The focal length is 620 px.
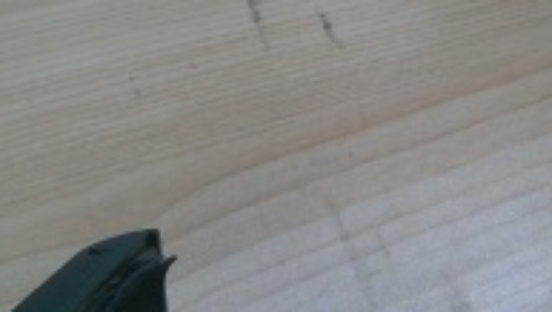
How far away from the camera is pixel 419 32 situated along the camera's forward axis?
20.2cm

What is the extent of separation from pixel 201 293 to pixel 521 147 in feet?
0.33

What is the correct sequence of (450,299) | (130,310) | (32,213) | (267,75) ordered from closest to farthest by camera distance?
(130,310), (450,299), (32,213), (267,75)

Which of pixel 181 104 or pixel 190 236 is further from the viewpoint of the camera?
pixel 181 104

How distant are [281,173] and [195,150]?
0.03 m

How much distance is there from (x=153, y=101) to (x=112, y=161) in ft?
0.07

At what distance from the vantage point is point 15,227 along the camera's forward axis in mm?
172

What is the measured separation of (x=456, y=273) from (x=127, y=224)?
0.09 m

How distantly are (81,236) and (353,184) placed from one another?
2.93 inches

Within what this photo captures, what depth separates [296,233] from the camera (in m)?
0.17

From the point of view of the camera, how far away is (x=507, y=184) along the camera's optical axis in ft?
0.56

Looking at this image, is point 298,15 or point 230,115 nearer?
point 230,115

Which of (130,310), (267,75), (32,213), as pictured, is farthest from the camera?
(267,75)

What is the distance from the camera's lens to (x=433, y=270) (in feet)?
0.52

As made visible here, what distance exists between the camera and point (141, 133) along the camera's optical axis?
186 millimetres

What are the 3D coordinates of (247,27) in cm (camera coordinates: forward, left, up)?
(20.6, 0.8, 4.1)

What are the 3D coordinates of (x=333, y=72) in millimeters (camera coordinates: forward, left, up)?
(194, -18, 25)

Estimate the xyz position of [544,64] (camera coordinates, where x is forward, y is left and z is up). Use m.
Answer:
(0.192, -0.085, 0.029)

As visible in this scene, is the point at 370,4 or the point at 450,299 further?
the point at 370,4

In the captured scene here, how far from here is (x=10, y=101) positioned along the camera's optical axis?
0.20 meters

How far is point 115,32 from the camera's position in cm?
20.8

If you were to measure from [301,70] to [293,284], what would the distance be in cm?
7.0

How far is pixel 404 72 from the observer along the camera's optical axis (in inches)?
7.59
